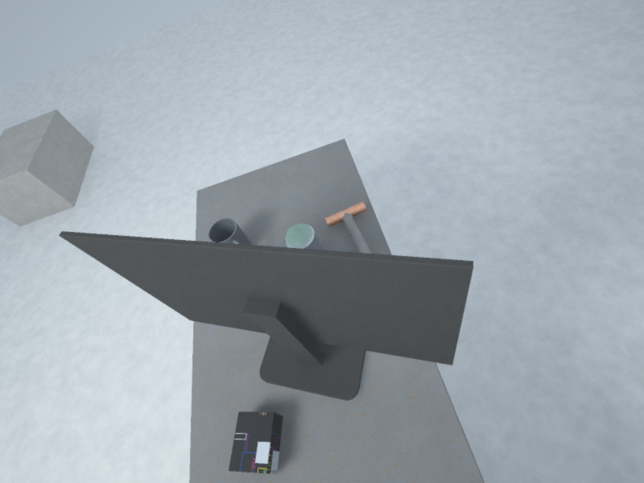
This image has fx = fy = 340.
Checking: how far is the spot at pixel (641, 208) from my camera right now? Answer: 137.9cm
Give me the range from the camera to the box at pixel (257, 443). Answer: 61.7cm
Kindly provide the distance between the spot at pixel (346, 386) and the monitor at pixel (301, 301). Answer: 28.4cm
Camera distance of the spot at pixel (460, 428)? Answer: 59.4cm
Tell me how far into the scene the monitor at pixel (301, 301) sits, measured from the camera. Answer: 48.5cm
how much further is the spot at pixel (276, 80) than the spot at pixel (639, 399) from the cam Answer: 163.5cm
